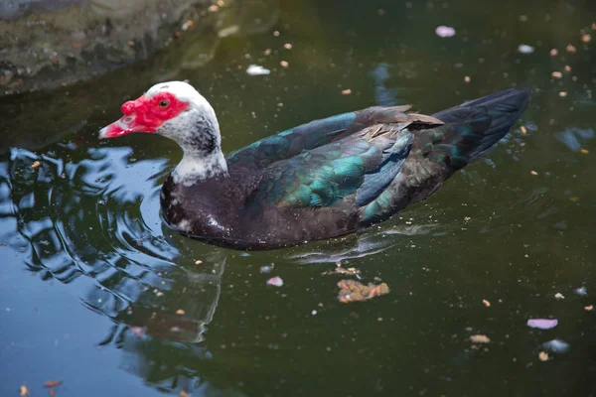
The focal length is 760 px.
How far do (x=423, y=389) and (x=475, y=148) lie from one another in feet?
6.76

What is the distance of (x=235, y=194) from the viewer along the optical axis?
4695 mm

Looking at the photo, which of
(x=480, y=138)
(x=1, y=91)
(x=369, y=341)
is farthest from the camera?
(x=1, y=91)

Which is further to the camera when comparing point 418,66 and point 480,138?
point 418,66

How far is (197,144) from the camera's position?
15.2ft

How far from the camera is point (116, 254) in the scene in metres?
4.57

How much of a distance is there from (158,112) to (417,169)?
1.75 meters

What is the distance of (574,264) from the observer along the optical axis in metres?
4.67

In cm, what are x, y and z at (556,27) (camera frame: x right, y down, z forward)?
(254, -168, 743)

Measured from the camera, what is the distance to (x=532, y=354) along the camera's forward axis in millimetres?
3992

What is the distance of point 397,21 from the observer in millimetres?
7492

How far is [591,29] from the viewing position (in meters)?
7.40

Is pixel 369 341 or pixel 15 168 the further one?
pixel 15 168

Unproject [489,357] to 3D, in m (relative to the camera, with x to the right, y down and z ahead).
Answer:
(1.00, 0.83, 3.96)

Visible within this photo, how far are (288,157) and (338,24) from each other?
2.91 m

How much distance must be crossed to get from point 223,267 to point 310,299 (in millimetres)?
609

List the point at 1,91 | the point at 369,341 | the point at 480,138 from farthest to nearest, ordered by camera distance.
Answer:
the point at 1,91, the point at 480,138, the point at 369,341

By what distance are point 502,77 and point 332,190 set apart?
2.70 metres

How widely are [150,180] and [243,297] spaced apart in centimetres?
141

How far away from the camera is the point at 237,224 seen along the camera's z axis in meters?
4.64

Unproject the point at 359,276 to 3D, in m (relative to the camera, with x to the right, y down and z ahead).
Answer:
(0.36, 0.46, 4.48)

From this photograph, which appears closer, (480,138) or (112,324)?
(112,324)

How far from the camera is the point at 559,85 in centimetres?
655
